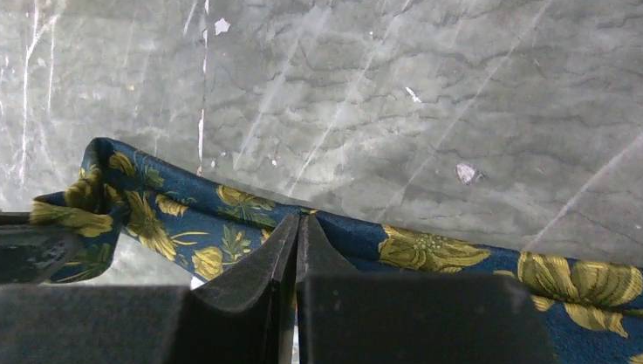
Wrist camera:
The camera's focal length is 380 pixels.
<question>Which one's further back, the spot at pixel [548, 267] or the spot at pixel [188, 47]? Reply in plain English.</question>
<answer>I'd go with the spot at pixel [188, 47].</answer>
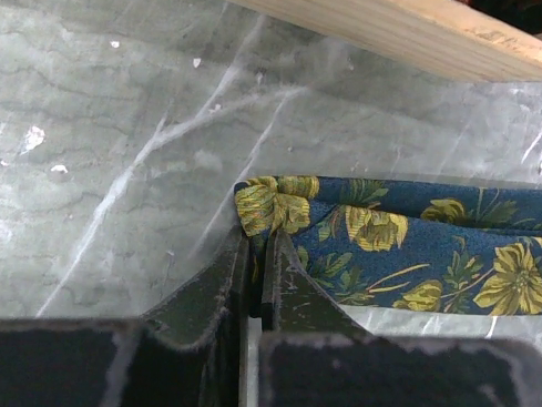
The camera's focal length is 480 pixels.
<question>Which one's further back, the spot at pixel [384, 20] or the spot at pixel [206, 79]? Reply in plain English.</question>
<answer>I'd go with the spot at pixel [206, 79].</answer>
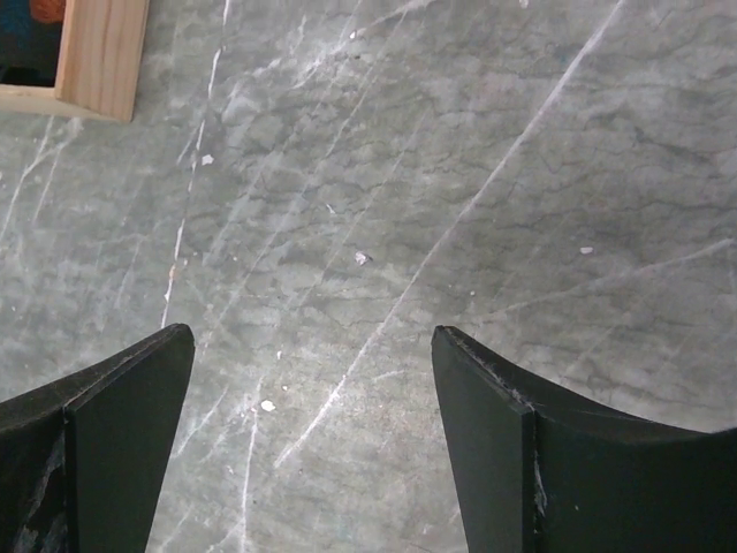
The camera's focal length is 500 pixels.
<question>Which one's further back, the spot at pixel [408, 527] or the spot at pixel [78, 172]? Reply in plain English.</question>
<answer>I'd go with the spot at pixel [78, 172].</answer>
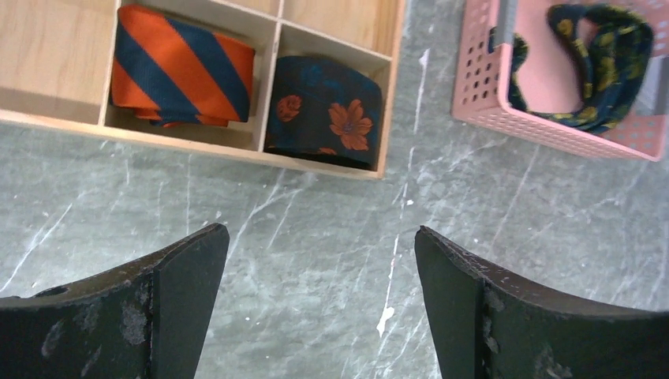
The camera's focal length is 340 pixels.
<question>Which one's further back, the spot at pixel [478, 242] or the spot at pixel [378, 104]? Reply in plain English.</question>
<answer>I'd go with the spot at pixel [478, 242].</answer>
